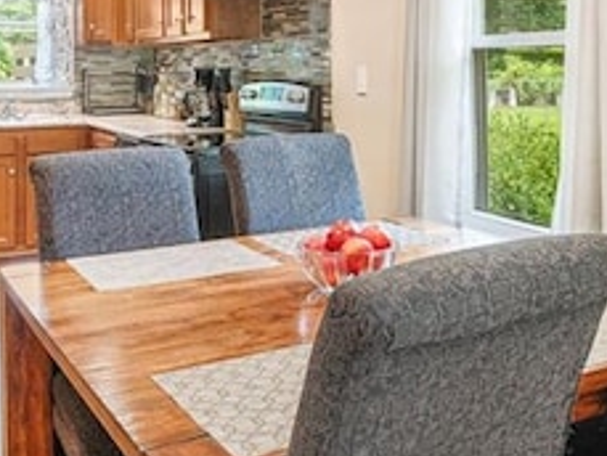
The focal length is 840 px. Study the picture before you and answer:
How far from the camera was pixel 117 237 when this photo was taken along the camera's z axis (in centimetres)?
231

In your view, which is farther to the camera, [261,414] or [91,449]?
[91,449]

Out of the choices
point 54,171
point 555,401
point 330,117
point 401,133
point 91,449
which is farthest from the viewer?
point 330,117

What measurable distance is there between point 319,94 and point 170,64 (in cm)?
214

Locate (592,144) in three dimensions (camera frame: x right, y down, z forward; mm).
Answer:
(839, -251, 2454)

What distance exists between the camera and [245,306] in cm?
179

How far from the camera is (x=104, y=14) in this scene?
554 cm

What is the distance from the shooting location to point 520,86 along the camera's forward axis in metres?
3.01

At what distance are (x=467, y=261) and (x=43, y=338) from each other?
93 cm

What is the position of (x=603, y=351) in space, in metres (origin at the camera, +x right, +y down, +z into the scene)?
(0.53, 0.21, 1.56)

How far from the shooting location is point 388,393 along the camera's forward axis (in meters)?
1.00

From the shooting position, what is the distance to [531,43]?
9.45 feet

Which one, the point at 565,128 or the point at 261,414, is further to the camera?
the point at 565,128

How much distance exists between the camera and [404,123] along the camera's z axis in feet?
10.7

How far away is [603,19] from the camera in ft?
7.76

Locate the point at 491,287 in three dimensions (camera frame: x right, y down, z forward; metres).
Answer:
(0.22, 0.06, 1.00)

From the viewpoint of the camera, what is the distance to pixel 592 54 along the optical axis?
2401 millimetres

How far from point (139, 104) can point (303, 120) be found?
245 centimetres

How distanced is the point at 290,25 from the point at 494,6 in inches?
59.3

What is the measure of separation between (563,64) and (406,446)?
80.7 inches

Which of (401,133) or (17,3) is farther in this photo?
(17,3)

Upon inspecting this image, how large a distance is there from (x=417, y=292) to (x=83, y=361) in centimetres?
74

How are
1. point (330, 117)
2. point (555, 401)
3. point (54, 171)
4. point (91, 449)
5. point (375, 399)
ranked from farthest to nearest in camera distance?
point (330, 117)
point (54, 171)
point (91, 449)
point (555, 401)
point (375, 399)
